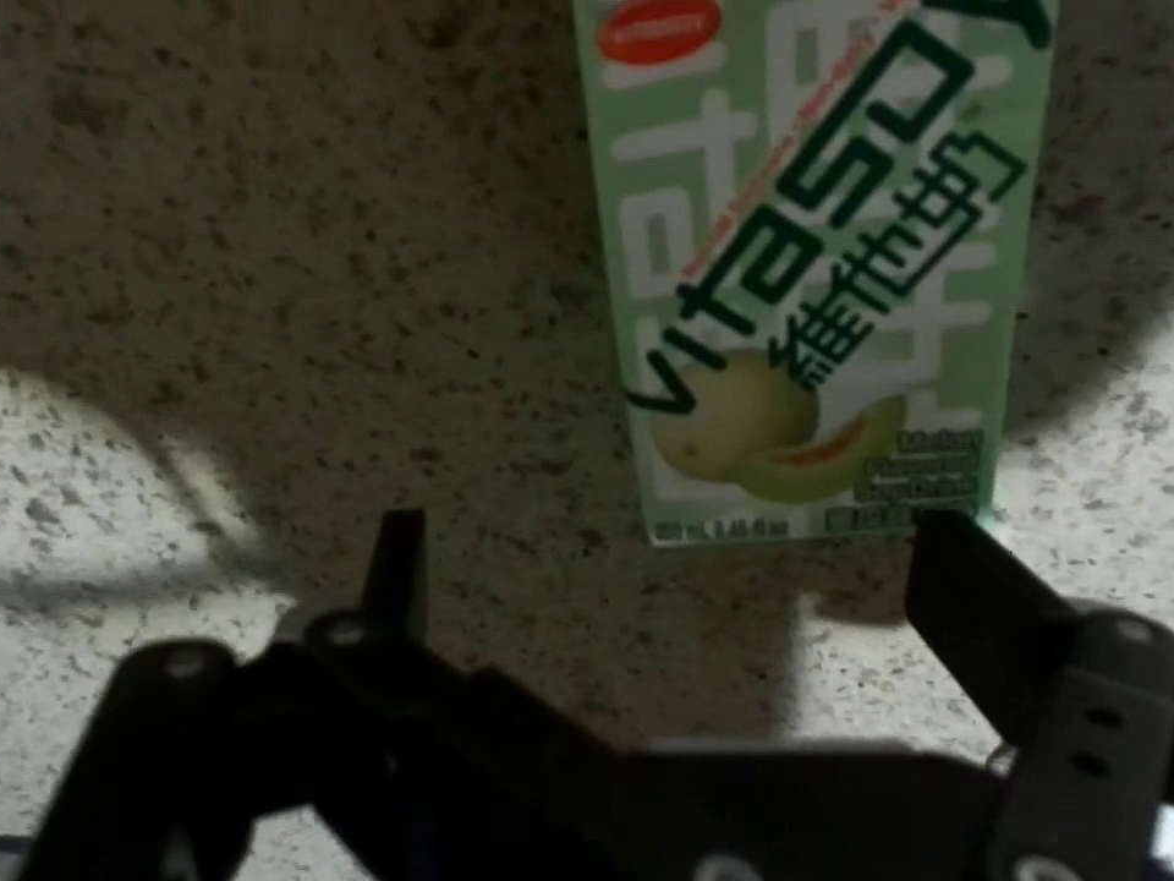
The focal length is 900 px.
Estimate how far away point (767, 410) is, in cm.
15.8
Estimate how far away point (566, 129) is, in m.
0.177
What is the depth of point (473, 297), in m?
0.200
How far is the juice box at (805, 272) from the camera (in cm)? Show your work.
Actual size ≈ 6.3 cm
Endpoints: (608, 272), (1021, 272)
Size in pixels = 1021 - 608 = 413 px
Distance from the camera = focal length × actual size / size in pixels = 900 × 6.3 / 413 = 13.7 cm
